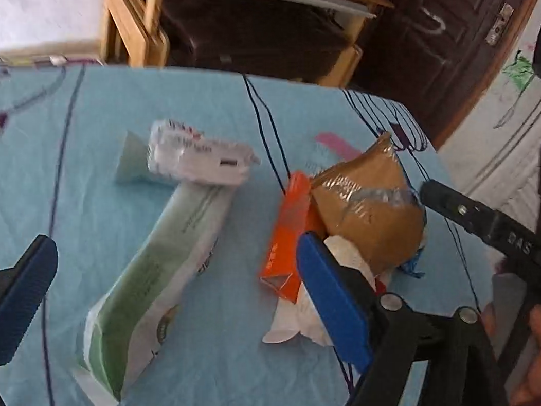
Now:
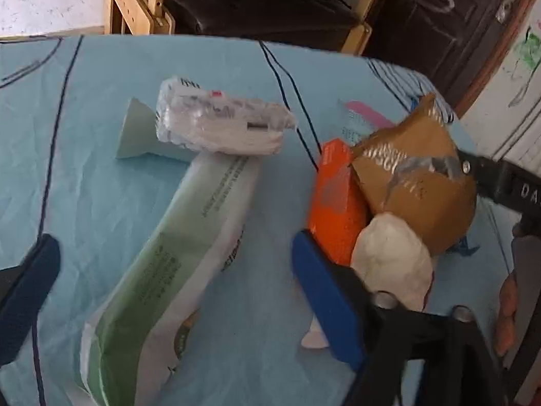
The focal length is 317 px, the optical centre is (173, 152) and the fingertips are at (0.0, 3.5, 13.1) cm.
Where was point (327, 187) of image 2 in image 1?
[290, 211]
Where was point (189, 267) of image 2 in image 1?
[169, 272]
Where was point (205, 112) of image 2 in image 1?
[187, 151]
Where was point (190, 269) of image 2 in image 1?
[170, 274]
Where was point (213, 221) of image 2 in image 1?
[190, 236]
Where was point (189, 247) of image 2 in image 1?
[170, 256]
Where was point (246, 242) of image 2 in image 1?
[218, 254]
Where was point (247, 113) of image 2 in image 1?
[221, 152]
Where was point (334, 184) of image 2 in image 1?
[296, 209]
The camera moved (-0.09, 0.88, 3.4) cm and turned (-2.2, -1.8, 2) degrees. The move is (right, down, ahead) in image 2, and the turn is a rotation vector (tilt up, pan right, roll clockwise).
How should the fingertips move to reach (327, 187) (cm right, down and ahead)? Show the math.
In image 1: (290, 211)
Lens distortion: too large to triangulate
Depth ≈ 15.5 cm
Right of the camera ≈ 8.2 cm
Down from the camera ≈ 1.9 cm
From the fingertips = (right, down, depth) − fingertips = (8.2, 1.9, 15.5) − (0.0, 3.5, 13.1) = (8.2, -1.6, 2.4) cm
Between the fingers? no
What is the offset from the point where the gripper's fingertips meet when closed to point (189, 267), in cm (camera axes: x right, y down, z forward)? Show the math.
In image 1: (169, 272)
Lens distortion: too large to triangulate
Depth ≈ 11.1 cm
Right of the camera ≈ 0.6 cm
Down from the camera ≈ 4.2 cm
From the fingertips = (right, down, depth) − fingertips = (0.6, 4.2, 11.1) − (0.0, 3.5, 13.1) = (0.6, 0.7, -2.0) cm
Between the fingers? yes
